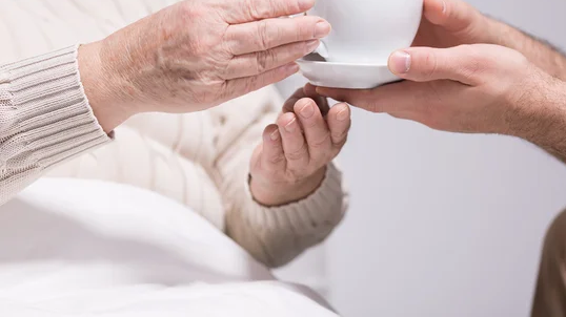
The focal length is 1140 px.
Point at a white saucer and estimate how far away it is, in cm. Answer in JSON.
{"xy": [344, 74], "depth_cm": 90.1}
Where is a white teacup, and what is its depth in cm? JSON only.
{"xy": [366, 17], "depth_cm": 90.1}
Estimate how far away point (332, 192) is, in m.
1.16
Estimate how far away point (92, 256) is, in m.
0.96
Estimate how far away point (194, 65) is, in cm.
86.4
